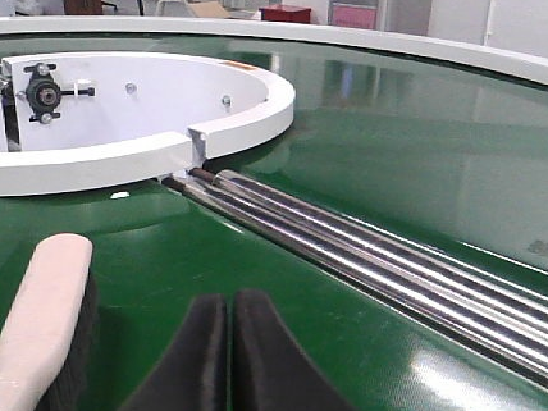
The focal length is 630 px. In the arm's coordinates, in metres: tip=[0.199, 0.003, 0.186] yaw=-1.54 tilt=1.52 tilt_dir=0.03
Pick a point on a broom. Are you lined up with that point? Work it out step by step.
Broom: pixel (42, 342)
Where the gripper would land if it went straight down: below the picture
Error right in the picture ≈ -0.085 m
Error up in the picture ≈ 0.158 m
Picture right, in the arm's axes = (cos(yaw), sin(yaw)) = (cos(-1.54), sin(-1.54)) = (0.031, -1.000)
Picture up, in the arm's axes = (-sin(yaw), cos(yaw)) = (1.000, 0.031)
Move = error right * picture right + error up * picture up = -0.085 * (0.031, -1.000) + 0.158 * (1.000, 0.031) = (0.155, 0.090) m
New position = tip + move = (0.199, 0.003) + (0.155, 0.090) = (0.354, 0.093) m
Distance to move = sqrt(0.155^2 + 0.090^2) = 0.179 m
Lined up (within 0.02 m)? 0.179 >= 0.02, so no
